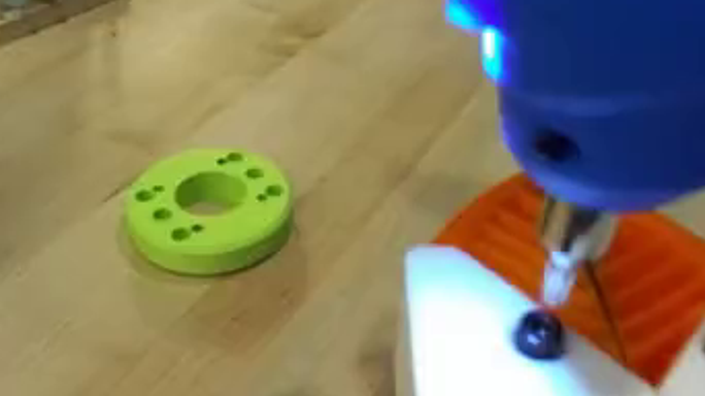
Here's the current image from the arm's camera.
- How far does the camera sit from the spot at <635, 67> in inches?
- The spot at <635, 67> sits 4.2 inches from the camera.
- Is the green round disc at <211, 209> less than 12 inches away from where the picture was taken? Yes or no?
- no
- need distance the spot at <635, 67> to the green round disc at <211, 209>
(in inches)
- From the spot at <635, 67> to the green round disc at <211, 209> it is 13.5 inches.
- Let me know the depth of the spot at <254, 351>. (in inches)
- The distance between the lens and the spot at <254, 351> is 14.0 inches.
